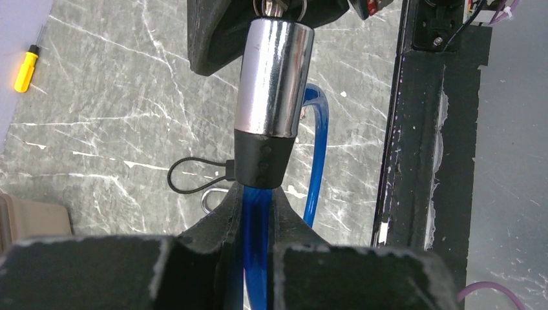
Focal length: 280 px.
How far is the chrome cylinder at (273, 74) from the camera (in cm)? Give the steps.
Actual span ≈ 3.9 cm
Edge pixels: (263, 134), (283, 21)
Apparent span = √((283 - 263)² + (134 - 21)²) = 115 px
Distance = focal length · actual span / apparent span = 280 · 3.9 / 115 = 9.5 cm
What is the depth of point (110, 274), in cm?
3.1
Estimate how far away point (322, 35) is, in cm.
47.8
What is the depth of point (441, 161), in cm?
40.7
